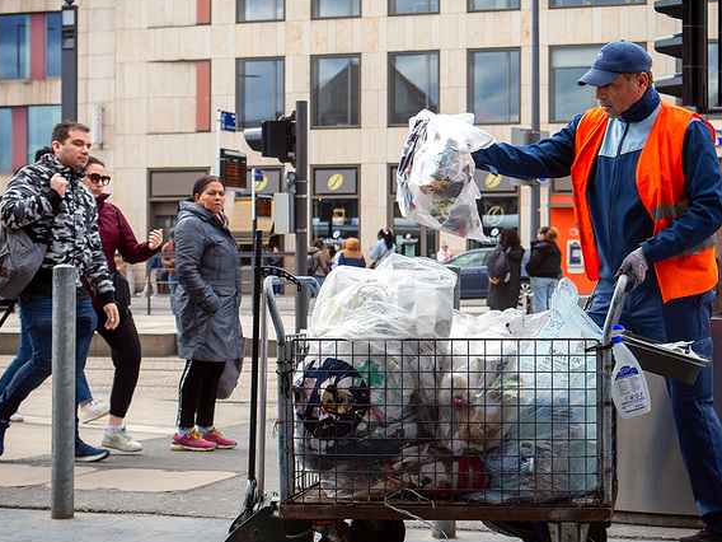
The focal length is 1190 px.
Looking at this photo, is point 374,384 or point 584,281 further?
point 584,281

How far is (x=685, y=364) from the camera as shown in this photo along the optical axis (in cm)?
390

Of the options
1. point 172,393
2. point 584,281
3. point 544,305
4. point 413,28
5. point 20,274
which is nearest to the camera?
point 20,274

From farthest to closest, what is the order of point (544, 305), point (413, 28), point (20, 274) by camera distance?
point (413, 28)
point (544, 305)
point (20, 274)

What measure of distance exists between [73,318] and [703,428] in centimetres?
281

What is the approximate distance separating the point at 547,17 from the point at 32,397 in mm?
26456

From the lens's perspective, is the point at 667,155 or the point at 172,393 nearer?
the point at 667,155

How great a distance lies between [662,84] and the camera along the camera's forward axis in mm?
8294

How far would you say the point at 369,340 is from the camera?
3.89m

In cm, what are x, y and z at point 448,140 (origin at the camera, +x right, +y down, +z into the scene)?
(31, -46, 421)

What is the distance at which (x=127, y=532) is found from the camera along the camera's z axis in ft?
16.9

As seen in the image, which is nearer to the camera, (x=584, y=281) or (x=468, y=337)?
(x=468, y=337)

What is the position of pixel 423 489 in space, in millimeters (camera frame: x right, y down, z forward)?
(204, 707, 3862)

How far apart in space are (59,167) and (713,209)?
4020mm

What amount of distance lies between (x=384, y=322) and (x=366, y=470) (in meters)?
0.48

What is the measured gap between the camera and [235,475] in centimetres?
649

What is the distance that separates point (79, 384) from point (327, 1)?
29.9 m

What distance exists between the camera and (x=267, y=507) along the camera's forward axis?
420cm

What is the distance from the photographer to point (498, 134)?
34.5 meters

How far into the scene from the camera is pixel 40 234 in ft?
22.4

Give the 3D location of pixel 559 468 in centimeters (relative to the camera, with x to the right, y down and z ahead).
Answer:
(64, 64, 382)

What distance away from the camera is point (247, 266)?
34258 millimetres

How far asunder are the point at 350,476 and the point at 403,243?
3148 cm
